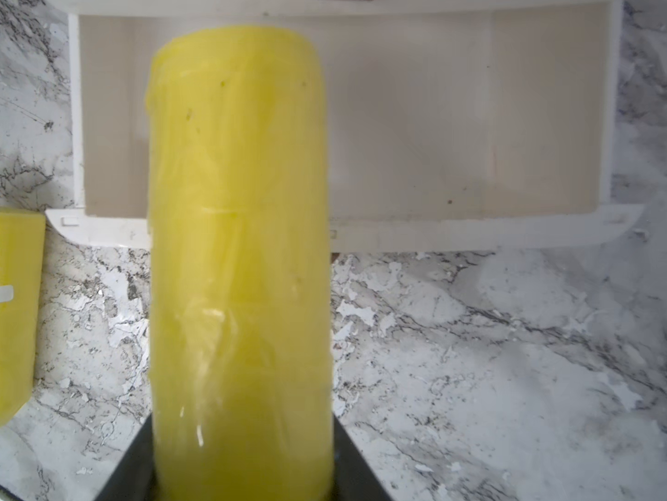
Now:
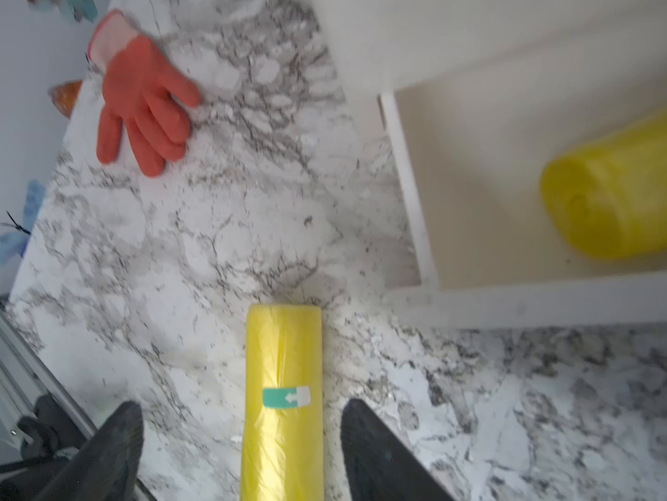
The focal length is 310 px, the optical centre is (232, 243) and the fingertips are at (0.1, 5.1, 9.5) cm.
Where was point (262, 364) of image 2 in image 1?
out of view
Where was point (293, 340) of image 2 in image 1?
out of view
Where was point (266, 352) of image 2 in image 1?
out of view
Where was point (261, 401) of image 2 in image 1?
out of view
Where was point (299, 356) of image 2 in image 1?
[2, 258]
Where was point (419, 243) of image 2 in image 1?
[77, 172]
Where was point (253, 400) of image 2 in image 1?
out of view
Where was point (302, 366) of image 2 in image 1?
[5, 267]
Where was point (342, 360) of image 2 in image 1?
[65, 263]
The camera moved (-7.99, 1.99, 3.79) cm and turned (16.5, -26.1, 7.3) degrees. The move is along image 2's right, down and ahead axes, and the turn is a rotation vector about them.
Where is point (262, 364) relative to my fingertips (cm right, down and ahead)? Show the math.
Match in image 1: out of view, so can't triangulate
Depth by eye ≈ 18.6 cm
Right of the camera ≈ 1.8 cm
Down from the camera ≈ 6.8 cm
Offset = (right, down, depth) - fingertips = (1.8, 6.8, 18.6) - (0.1, 5.1, 9.5) = (1.7, 1.7, 9.1) cm
Would closing now pinch that exact spot? no
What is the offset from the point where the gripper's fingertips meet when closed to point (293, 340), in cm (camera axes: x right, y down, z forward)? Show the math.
Match in image 1: out of view, so can't triangulate
Depth by eye ≈ 18.3 cm
Right of the camera ≈ 3.6 cm
Down from the camera ≈ 5.4 cm
Offset = (right, down, depth) - fingertips = (3.6, 5.4, 18.3) - (0.1, 5.1, 9.5) = (3.5, 0.3, 8.8) cm
Would closing now pinch that exact spot? no
